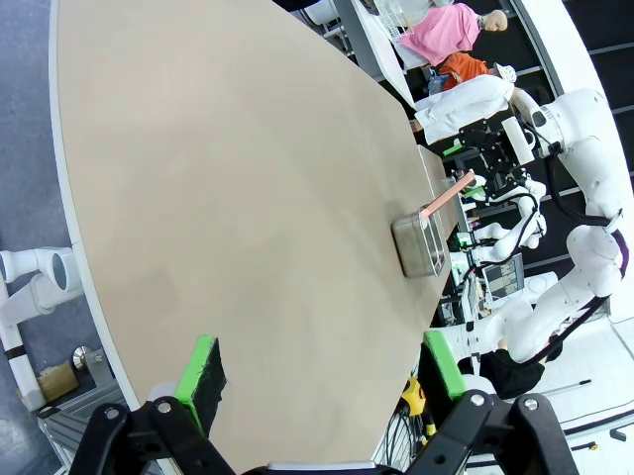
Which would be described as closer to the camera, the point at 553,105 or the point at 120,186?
the point at 120,186

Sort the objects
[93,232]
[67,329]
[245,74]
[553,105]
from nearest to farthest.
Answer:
1. [93,232]
2. [245,74]
3. [553,105]
4. [67,329]

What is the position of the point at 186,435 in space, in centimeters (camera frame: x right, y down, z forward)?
(-3.6, 5.3, 8.5)

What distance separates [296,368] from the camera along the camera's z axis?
28.2 cm

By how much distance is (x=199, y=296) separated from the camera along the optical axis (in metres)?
0.215

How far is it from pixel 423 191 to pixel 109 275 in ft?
3.258

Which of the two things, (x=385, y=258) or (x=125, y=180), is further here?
(x=385, y=258)

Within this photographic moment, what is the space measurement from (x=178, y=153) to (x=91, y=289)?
113 mm

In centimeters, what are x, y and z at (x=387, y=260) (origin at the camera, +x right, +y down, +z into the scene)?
(11.3, 2.8, 56.2)

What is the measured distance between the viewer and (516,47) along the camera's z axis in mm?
3492

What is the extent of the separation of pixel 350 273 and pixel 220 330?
0.737ft

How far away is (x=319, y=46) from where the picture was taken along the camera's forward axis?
22.01 inches

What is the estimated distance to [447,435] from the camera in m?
0.080

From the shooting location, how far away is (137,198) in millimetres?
190

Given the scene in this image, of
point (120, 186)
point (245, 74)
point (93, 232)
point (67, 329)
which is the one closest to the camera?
point (93, 232)

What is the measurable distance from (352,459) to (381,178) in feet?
1.592

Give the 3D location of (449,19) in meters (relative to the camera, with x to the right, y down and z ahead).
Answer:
(0.900, -1.521, 1.997)

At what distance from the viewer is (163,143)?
21.6cm

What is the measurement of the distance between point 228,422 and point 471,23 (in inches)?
105.42

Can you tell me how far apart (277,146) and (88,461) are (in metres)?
0.317

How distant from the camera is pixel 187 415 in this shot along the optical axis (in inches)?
3.68

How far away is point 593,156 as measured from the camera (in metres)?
0.502

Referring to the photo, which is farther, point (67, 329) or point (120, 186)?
point (67, 329)
